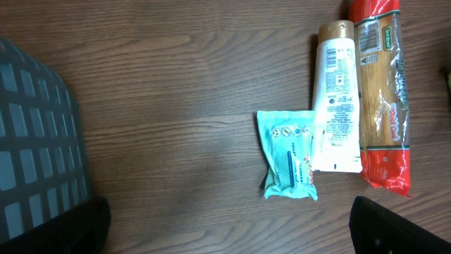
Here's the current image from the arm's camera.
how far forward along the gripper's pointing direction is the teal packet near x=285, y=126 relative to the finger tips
approximately 0.221 meters

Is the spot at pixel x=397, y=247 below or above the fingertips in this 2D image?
below

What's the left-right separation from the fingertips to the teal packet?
right 0.083 meters

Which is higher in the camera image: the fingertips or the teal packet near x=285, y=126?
the teal packet near x=285, y=126

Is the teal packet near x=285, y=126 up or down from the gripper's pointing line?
down

